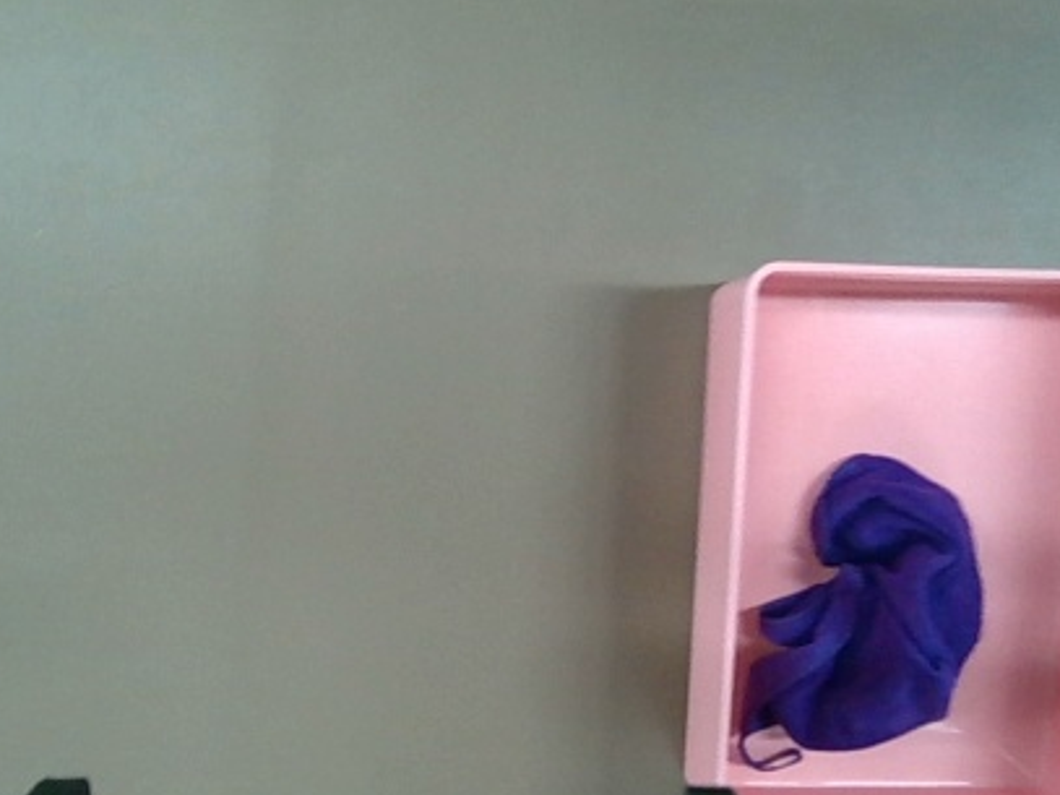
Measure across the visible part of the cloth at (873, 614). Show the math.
Physical span: about 16.2 cm
Opposite edges: (815, 750), (929, 484)
Span in pixels = sqrt((929 - 815)^2 + (750 - 484)^2) = 289 px
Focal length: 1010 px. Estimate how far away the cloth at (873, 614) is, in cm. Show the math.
Depth = focal length * physical span / span in pixels = 1010 * 16.2 / 289 = 56.6 cm
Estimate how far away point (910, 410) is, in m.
0.57
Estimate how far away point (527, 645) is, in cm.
59.3
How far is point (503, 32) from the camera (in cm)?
54.2
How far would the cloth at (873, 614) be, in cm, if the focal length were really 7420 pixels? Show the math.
Depth = focal length * physical span / span in pixels = 7420 * 16.2 / 289 = 415.9 cm
